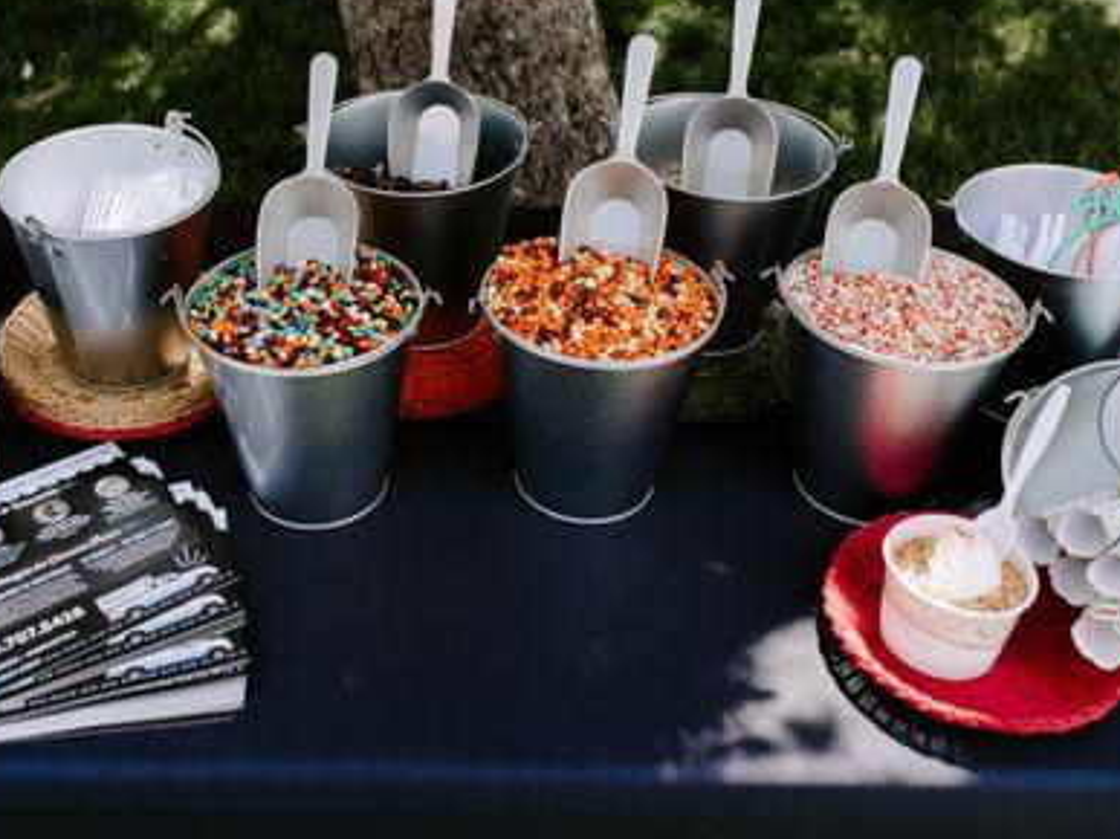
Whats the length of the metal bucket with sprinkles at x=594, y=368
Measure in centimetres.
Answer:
19.2 centimetres.
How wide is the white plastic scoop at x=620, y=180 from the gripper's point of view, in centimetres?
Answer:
Roughly 6.9 centimetres.
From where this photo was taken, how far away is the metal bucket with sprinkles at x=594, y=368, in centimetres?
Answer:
154.3 centimetres from the camera.
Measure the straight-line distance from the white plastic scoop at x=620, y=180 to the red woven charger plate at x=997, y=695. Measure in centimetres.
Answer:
roughly 46.4 centimetres
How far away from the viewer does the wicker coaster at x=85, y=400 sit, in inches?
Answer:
Depth: 69.5 inches.
